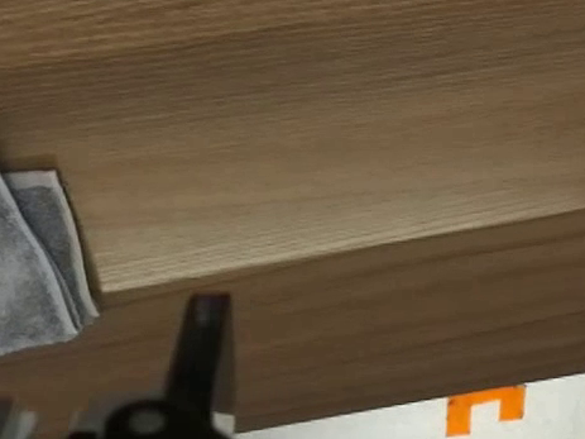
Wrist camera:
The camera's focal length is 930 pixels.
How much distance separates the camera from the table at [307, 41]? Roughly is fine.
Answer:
~0.55 m.
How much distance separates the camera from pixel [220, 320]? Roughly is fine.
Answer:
~0.14 m.
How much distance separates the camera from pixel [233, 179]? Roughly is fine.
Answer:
~0.60 m.
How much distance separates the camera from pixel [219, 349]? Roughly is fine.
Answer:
~0.14 m.
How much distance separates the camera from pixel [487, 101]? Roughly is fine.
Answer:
~0.58 m.
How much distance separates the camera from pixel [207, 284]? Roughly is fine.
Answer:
~0.64 m.
